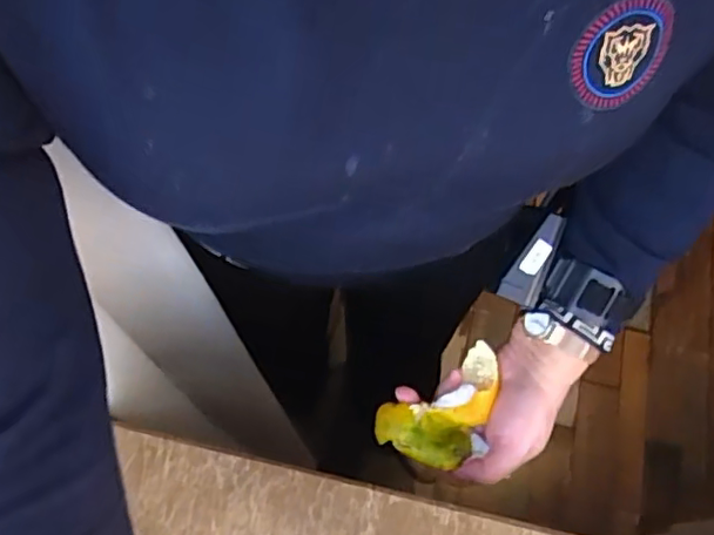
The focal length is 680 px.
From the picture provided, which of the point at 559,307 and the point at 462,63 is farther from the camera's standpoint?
the point at 559,307

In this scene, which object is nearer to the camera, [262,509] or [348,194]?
[348,194]

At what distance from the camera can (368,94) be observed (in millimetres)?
247

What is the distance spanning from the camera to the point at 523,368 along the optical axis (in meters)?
0.489

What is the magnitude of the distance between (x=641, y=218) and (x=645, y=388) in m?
1.101

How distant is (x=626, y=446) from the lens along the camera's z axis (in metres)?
1.356

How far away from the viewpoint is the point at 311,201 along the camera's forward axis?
0.287 metres

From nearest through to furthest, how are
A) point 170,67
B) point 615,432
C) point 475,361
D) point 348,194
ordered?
point 170,67
point 348,194
point 475,361
point 615,432

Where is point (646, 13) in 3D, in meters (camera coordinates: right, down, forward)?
(0.101, -0.089, 0.236)

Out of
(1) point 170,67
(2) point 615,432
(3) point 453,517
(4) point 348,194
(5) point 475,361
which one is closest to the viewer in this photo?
(1) point 170,67

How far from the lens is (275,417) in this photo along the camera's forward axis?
964mm

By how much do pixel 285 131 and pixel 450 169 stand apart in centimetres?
7.1

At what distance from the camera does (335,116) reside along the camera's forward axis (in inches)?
9.89

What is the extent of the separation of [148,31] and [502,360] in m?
0.371

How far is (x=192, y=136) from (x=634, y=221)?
12.11 inches

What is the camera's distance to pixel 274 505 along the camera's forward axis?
454mm

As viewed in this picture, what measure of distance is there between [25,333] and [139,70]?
0.117 metres

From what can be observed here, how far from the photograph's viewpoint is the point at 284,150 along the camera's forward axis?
0.256 m

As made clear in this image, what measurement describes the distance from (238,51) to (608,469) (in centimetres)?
131.3

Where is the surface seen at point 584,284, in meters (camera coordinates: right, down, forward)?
(0.157, 0.012, 0.468)

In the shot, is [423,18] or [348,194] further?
[348,194]

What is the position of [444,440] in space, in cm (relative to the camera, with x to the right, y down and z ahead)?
(6.6, 13.1, 51.1)

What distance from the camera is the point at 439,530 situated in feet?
1.459
